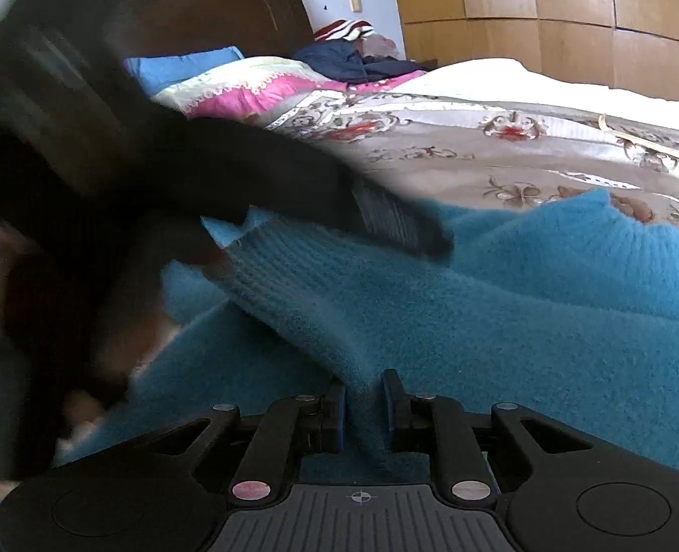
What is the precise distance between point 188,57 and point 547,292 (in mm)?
1071

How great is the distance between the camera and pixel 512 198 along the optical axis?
0.296 meters

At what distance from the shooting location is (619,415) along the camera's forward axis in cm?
11.2

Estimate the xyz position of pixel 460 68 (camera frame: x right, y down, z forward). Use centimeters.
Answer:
(31.2, -55.9, 85.1)

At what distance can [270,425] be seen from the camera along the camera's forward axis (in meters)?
0.077

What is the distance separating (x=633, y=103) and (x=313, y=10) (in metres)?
1.402

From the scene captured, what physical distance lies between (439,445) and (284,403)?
0.132 feet

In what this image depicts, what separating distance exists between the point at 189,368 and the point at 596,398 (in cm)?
19.1

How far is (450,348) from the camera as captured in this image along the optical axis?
0.525 feet

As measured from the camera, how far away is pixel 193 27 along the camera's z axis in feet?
2.935

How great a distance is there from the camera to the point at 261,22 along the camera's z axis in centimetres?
107.4

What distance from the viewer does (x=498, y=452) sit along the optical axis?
0.238 feet

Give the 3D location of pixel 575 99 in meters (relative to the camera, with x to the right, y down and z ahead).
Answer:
(0.526, -0.410, 0.656)

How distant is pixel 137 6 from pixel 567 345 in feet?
4.067

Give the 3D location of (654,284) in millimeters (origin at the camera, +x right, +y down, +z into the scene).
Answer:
(188, 3, 165)

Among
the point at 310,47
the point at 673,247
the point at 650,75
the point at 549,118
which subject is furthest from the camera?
the point at 650,75

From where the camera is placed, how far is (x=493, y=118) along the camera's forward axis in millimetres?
518

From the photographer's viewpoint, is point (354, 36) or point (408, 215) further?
point (354, 36)

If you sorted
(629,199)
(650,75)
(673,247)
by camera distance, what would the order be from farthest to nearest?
(650,75), (629,199), (673,247)

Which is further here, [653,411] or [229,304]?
[229,304]

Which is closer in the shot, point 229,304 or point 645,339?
point 645,339

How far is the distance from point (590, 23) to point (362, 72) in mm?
1435

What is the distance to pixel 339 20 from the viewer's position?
60.73 inches
